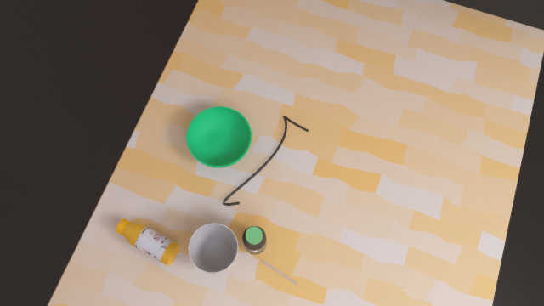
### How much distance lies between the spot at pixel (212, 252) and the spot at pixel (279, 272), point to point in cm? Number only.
13.4

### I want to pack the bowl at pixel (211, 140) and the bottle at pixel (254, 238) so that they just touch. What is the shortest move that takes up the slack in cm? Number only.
13.2

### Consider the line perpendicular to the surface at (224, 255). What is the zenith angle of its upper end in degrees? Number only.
0

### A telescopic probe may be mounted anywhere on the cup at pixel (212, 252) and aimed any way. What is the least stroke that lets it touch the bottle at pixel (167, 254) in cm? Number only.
3.4

